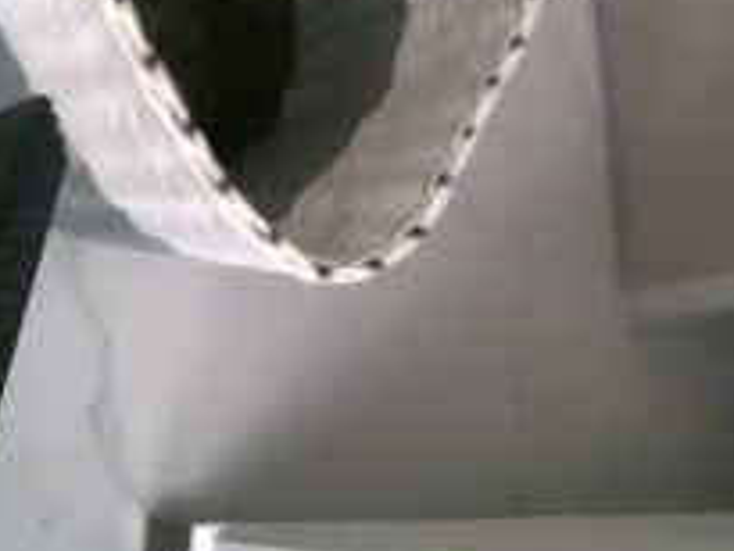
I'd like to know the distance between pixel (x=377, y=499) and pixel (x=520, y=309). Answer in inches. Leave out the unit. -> 10.5
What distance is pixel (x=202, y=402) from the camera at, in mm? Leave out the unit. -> 1012
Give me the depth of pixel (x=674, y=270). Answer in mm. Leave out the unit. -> 1292
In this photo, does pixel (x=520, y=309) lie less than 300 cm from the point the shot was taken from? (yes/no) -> Yes.
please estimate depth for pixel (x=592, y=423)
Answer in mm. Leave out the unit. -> 1283
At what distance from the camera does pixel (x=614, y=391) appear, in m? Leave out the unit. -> 1.305
